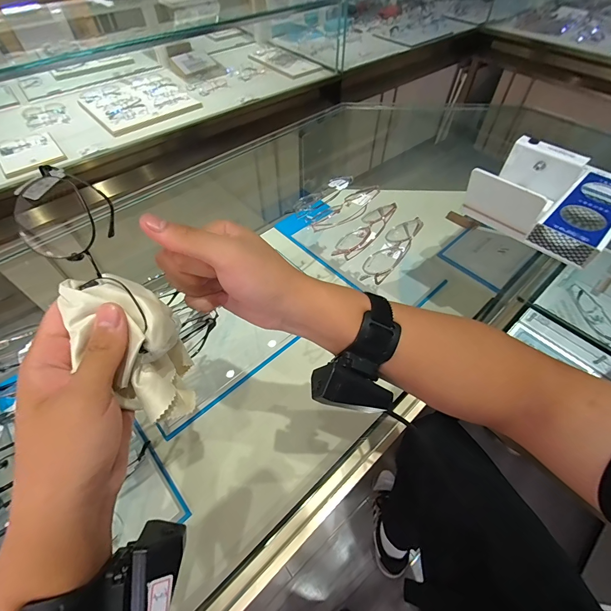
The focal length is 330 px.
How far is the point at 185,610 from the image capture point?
1.320 feet

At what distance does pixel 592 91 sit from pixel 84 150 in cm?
234.2

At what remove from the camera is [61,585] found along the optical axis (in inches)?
6.99

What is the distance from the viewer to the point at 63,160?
0.978 meters

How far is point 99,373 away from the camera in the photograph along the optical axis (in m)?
0.194

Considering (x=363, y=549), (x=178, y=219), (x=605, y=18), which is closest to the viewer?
(x=178, y=219)

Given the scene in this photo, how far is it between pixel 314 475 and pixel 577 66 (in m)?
2.340

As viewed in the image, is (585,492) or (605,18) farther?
(605,18)

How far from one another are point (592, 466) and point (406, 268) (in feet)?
1.623

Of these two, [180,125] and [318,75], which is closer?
[180,125]

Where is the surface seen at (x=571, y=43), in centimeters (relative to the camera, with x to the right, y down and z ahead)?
(135.0, -132.9, 165.4)

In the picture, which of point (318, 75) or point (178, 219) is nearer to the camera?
point (178, 219)

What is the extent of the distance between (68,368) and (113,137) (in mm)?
1155

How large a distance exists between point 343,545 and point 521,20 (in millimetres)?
2613

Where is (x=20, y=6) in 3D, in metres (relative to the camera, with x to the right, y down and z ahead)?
(-1.247, -1.311, 1.428)

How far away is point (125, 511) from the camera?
0.436 m

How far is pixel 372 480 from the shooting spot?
1063 mm

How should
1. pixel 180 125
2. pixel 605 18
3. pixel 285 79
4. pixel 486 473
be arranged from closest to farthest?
pixel 486 473, pixel 180 125, pixel 285 79, pixel 605 18

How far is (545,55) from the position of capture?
1759 millimetres

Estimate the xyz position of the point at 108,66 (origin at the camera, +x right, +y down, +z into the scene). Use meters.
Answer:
(-0.851, -1.032, 1.411)

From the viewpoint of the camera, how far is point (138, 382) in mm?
232

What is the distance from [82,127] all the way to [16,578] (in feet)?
4.313

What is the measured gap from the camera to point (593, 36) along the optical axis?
1596 mm
